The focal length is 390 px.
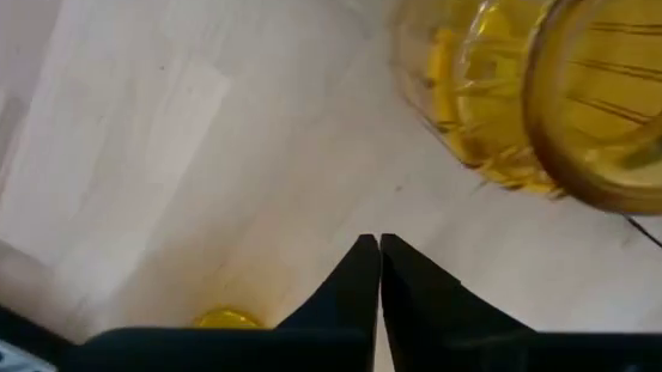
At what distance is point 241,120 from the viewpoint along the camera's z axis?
213mm

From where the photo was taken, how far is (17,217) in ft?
0.837

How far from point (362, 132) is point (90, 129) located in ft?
0.515

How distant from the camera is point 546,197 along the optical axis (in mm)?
212

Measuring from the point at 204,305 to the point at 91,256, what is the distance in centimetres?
8.1

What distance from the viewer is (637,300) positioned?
23.0 cm

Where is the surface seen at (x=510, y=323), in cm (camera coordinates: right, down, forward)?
(2.8, 2.2, 6.1)

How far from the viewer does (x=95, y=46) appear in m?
0.206

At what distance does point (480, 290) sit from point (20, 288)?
31.8 cm

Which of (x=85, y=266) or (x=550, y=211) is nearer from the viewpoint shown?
(x=550, y=211)

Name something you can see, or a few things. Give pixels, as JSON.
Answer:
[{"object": "amber vase", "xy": [576, 83]}]

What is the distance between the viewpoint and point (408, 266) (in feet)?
0.272

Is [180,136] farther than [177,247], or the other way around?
[177,247]

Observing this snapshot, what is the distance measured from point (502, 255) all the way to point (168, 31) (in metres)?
0.224

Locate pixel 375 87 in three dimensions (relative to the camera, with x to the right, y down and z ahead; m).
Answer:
(0.023, -0.051, 0.199)

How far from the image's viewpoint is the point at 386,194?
0.221 m

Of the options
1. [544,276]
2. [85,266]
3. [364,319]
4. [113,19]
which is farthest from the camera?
[85,266]

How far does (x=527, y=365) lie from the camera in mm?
36
